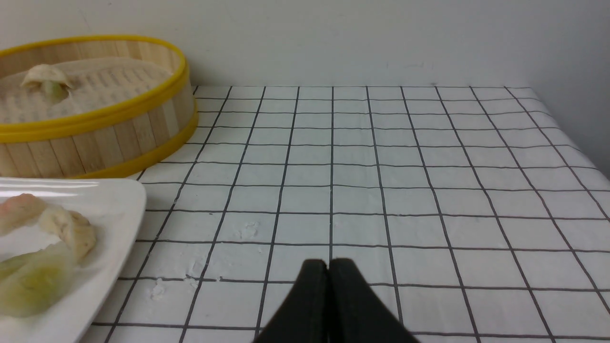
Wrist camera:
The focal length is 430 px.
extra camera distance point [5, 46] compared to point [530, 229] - 232 millimetres
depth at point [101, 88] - 530 millimetres
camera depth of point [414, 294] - 306 millimetres
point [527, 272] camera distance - 322 millimetres
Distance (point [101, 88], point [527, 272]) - 500 millimetres
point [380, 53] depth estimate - 586 millimetres
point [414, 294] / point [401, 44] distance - 380 millimetres
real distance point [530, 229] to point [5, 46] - 683 millimetres
